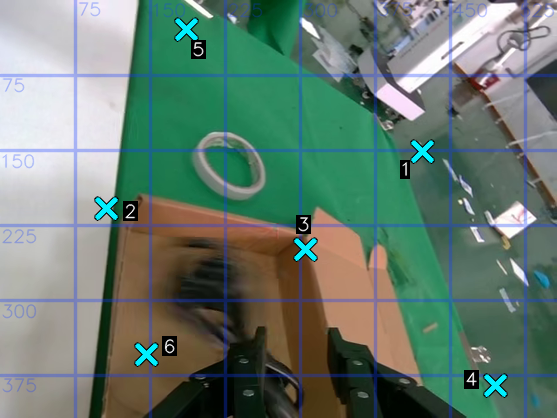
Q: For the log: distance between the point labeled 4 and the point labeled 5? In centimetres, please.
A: 245.5
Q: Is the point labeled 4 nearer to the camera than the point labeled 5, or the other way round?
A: point labeled 5
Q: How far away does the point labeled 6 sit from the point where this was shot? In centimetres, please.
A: 26.0
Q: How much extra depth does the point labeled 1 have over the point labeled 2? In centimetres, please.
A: 289.9
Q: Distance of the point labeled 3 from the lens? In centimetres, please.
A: 36.6
